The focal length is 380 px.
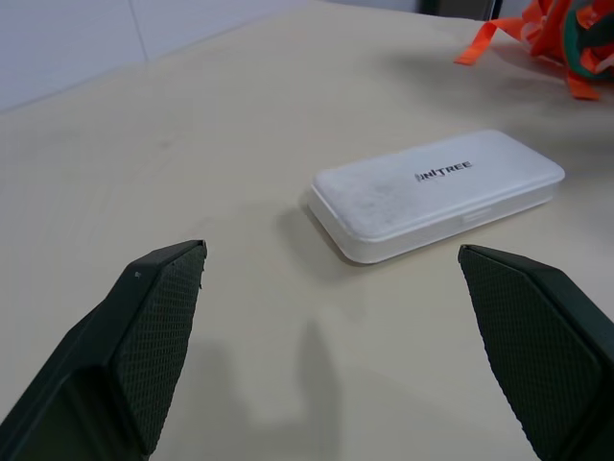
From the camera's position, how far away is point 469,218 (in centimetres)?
22.5

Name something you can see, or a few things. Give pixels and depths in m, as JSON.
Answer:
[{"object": "white box", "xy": [436, 190], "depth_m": 0.225}]

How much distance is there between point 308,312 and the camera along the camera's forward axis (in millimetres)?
199

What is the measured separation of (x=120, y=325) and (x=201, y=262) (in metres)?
0.039

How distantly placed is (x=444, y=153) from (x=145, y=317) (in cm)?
23.5

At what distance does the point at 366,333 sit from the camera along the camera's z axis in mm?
189

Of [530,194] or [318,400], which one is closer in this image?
[318,400]

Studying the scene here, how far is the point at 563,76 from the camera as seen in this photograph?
1.465ft

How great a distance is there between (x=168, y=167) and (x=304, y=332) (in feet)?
0.619

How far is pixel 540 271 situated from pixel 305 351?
0.129 metres

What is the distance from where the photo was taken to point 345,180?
0.765 ft

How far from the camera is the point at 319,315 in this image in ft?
0.648

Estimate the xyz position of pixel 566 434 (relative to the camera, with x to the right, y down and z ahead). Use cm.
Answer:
(4.3, 3.4, 6.2)

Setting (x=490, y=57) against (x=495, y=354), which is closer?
(x=495, y=354)

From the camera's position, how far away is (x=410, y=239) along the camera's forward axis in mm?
211

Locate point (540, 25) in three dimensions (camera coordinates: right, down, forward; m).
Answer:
(0.280, -0.248, 0.447)

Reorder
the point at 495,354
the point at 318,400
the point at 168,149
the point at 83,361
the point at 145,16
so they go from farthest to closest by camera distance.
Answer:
1. the point at 145,16
2. the point at 168,149
3. the point at 318,400
4. the point at 495,354
5. the point at 83,361

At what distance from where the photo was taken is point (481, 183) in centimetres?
23.2
